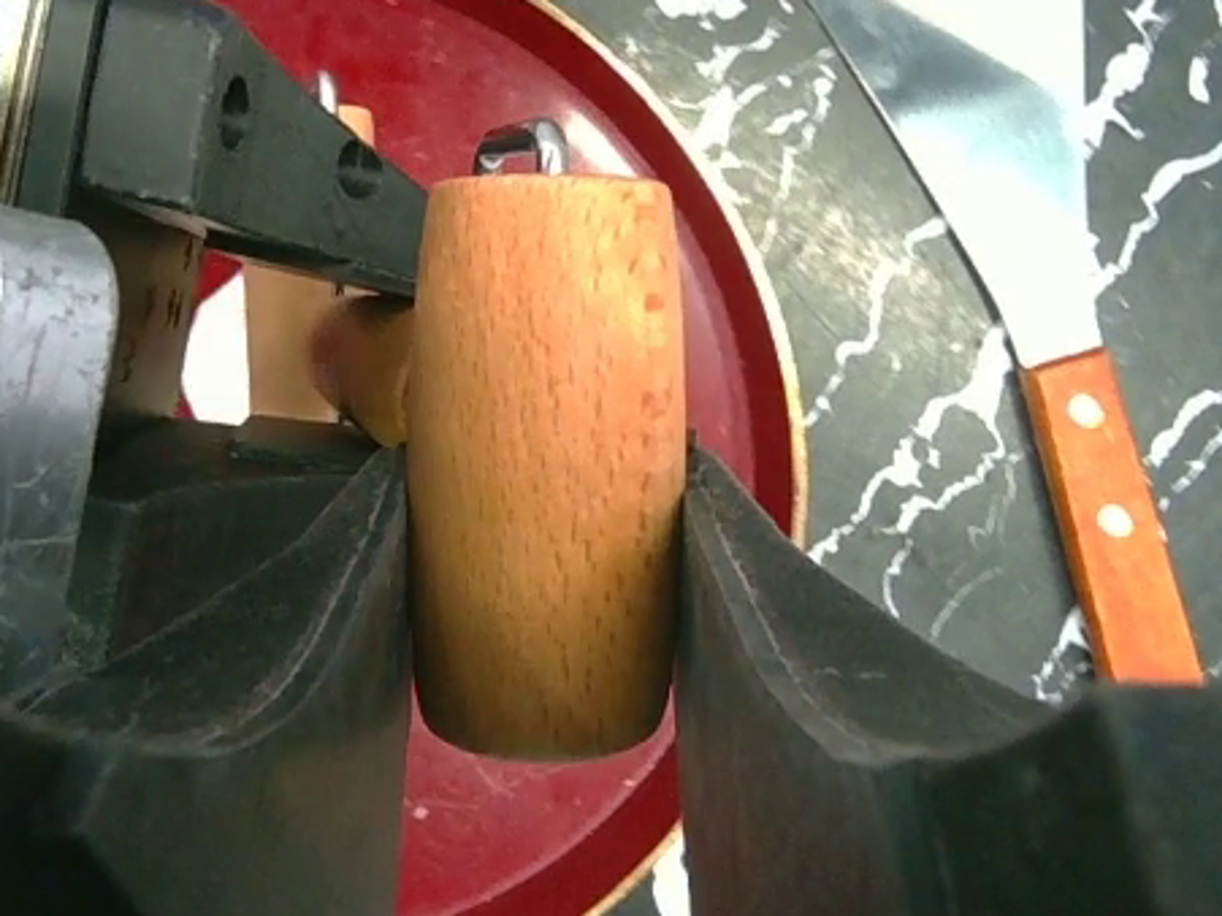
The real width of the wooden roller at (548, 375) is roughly 2.9cm.
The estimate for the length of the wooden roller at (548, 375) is 5.8cm.
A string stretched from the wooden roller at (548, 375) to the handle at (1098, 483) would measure 24.3cm.
